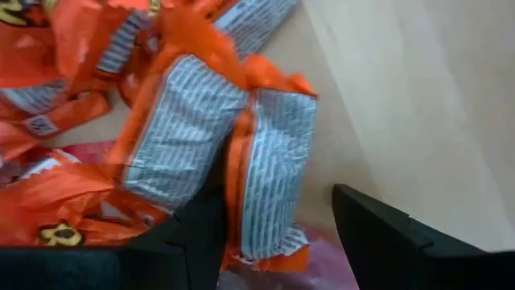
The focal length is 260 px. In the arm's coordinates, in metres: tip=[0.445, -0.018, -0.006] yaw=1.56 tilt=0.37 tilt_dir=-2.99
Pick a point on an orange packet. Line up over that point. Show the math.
Orange packet: at (257, 152)
Going straight down, the gripper lands at: (284, 191)
Gap right in the picture ≈ -0.009 m
Gap up in the picture ≈ 0.017 m
Picture right, in the arm's axes = (cos(yaw), sin(yaw)) = (cos(1.56), sin(1.56)) = (0.011, 1.000)
Picture up, in the arm's axes = (-sin(yaw), cos(yaw)) = (-1.000, 0.011)
Move = gap right * picture right + gap up * picture up = -0.009 * (0.011, 1.000) + 0.017 * (-1.000, 0.011) = (-0.017, -0.009) m
New position = tip + move = (0.445, -0.018) + (-0.017, -0.009) = (0.428, -0.027) m
Distance to move = sqrt((-0.017)^2 + (-0.009)^2) = 0.019 m
Lined up to begin with (within 0.02 m)? 0.019 < 0.02, so yes
